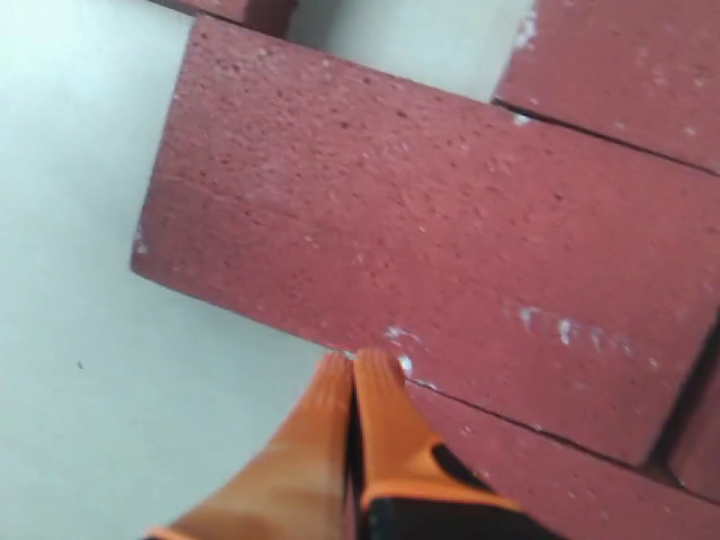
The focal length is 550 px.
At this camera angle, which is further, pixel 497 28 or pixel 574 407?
pixel 497 28

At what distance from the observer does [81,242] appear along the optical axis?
0.309 metres

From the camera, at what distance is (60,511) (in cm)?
34.2

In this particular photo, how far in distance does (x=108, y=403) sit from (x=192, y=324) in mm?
74

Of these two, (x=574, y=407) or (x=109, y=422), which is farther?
(x=109, y=422)

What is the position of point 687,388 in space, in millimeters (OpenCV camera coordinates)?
(130, 56, 220)

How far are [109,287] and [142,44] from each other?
0.131 metres

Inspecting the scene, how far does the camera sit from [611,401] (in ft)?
0.725

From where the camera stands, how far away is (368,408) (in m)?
0.091

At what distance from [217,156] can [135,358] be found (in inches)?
5.59

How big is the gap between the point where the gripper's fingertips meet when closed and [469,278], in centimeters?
11.6

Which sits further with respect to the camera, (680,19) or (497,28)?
(497,28)

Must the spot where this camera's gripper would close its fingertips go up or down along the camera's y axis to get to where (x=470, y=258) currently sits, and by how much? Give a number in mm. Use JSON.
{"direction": "up", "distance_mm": 27}

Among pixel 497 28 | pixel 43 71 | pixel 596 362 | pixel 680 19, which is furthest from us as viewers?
pixel 43 71

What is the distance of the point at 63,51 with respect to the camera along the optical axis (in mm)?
293

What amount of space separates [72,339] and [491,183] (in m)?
0.251

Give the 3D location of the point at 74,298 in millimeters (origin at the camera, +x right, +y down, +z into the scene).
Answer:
(-160, 30, 316)

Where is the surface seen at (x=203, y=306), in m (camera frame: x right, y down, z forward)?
(-0.084, 0.033, 0.301)

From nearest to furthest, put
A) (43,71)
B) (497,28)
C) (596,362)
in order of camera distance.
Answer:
(596,362) < (497,28) < (43,71)

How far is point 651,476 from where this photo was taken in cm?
22.1

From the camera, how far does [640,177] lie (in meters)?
0.207

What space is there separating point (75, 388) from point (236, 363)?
4.03 inches

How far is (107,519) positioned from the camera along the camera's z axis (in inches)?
13.22

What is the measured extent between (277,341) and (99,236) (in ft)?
0.374

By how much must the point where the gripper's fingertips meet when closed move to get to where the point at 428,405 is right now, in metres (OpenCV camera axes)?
(0.030, 0.036, 0.115)

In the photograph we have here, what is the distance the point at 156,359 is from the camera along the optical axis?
31.1cm

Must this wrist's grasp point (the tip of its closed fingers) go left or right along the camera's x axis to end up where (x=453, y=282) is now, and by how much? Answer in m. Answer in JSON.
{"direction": "right", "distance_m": 0.040}
